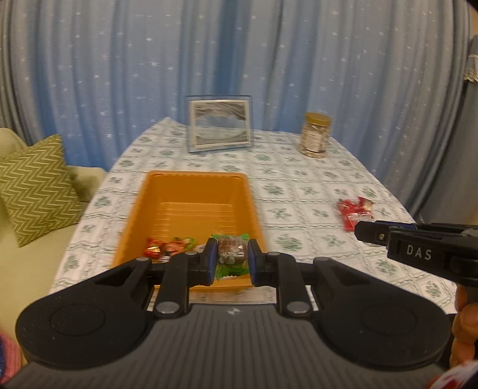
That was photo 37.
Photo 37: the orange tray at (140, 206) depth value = 37.0 cm.
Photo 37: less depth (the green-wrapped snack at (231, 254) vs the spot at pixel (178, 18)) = The green-wrapped snack at (231, 254).
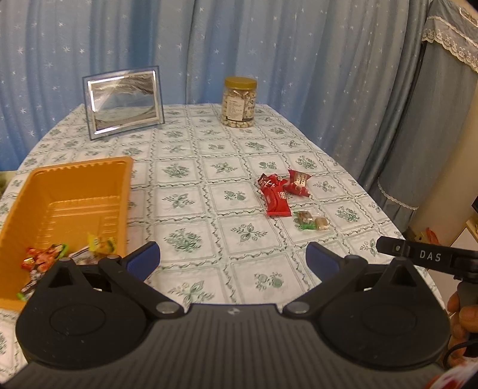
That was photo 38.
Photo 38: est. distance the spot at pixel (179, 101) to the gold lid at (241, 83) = 31.3 cm.
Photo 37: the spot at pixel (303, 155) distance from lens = 73.8 cm.
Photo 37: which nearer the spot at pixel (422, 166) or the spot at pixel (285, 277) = The spot at pixel (285, 277).
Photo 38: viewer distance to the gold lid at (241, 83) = 57.4 cm.
